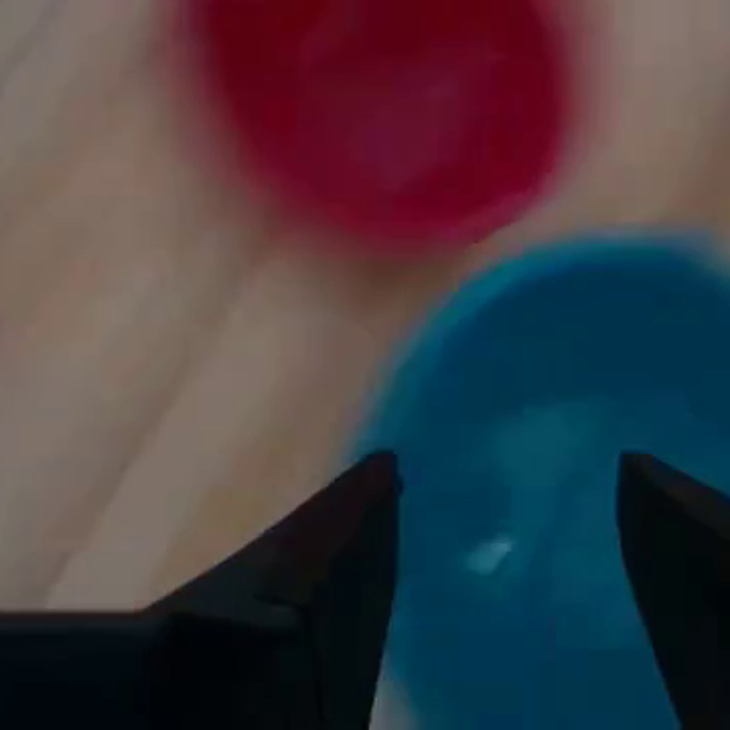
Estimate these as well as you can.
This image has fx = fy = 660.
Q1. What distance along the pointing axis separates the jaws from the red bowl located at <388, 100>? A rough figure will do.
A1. 15cm

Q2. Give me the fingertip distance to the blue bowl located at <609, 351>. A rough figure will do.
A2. 11cm

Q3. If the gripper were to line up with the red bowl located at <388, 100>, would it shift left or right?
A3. Left

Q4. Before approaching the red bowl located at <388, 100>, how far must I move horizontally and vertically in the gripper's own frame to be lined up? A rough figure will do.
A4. 4cm to the left, then 7cm up

